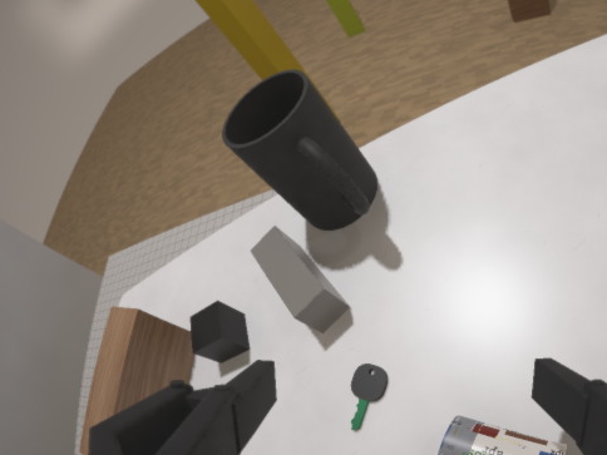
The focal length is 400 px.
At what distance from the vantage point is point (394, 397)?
222 mm

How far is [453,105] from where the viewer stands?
0.311 metres

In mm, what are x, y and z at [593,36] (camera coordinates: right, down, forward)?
(1281, -929, 1330)

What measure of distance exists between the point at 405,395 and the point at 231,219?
0.248 meters

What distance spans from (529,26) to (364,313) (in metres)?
1.990

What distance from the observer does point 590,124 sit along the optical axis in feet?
0.754

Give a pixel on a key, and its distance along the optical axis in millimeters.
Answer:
(366, 389), 231 millimeters

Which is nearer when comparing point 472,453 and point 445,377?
point 472,453

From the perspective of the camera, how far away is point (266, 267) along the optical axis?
0.929 ft

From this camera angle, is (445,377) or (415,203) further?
(415,203)

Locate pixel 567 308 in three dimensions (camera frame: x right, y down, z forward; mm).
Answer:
(149, 46, 186)

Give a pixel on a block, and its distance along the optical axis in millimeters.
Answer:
[299, 281], 260 millimeters

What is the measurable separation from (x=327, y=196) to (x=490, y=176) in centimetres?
11.8

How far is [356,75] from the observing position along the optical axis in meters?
2.056

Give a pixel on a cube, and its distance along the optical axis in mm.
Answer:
(218, 332), 285 mm

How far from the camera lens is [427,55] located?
1.839m

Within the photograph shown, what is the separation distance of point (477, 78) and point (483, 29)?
1.357 feet

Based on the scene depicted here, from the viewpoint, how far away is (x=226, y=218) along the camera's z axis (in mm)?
403

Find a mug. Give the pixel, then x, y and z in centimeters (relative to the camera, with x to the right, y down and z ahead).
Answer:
(294, 138), at (-0.7, -5.4, 23.9)

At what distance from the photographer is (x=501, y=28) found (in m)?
1.667
